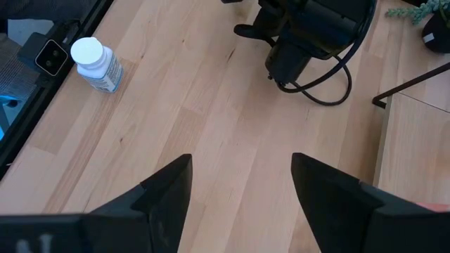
The camera sees the white cap near <86, 50> at a depth of 298 millimetres.
The true width of the white cap near <86, 50> is 40 millimetres.
